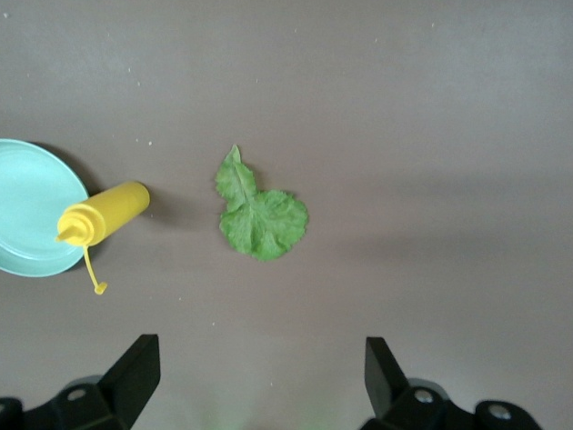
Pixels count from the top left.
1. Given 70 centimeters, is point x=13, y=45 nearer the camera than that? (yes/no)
yes
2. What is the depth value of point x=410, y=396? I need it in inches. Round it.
4 inches
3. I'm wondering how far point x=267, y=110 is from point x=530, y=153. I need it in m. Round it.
0.37 meters
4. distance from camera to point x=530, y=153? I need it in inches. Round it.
19 inches
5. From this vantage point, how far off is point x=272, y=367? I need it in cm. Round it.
59 centimeters
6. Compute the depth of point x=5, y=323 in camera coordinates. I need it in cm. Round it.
57 centimeters
